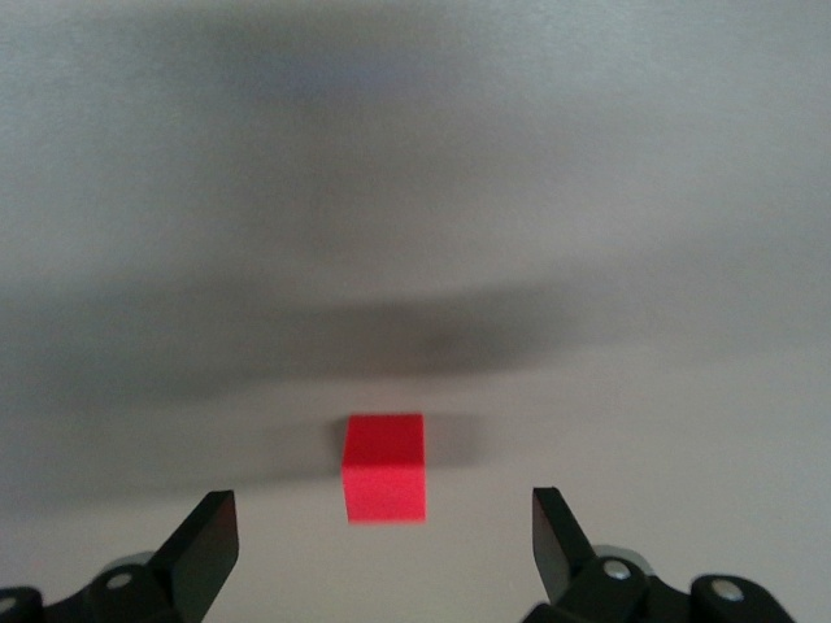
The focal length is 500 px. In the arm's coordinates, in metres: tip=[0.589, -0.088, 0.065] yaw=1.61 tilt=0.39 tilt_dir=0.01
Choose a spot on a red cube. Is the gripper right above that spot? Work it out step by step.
Red cube: at (382, 467)
Where the gripper would land: (394, 371)
Gap right in the image ≈ -0.005 m
Gap up in the image ≈ -0.027 m
Image right, in the arm's axes = (cos(yaw), sin(yaw)) = (cos(1.61), sin(1.61)) = (-0.039, 0.999)
Image up, in the arm's axes = (-sin(yaw), cos(yaw)) = (-0.999, -0.039)
Move = gap right × image right + gap up × image up = -0.005 × (-0.039, 0.999) + (-0.027) × (-0.999, -0.039) = (0.027, -0.004) m
Goal = tip + move = (0.589, -0.088) + (0.027, -0.004) = (0.616, -0.092) m
Distance to move = √(0.027² + (-0.004)²) = 0.027 m
Lined up (within 0.02 m)? 0.027 ≥ 0.02, so no
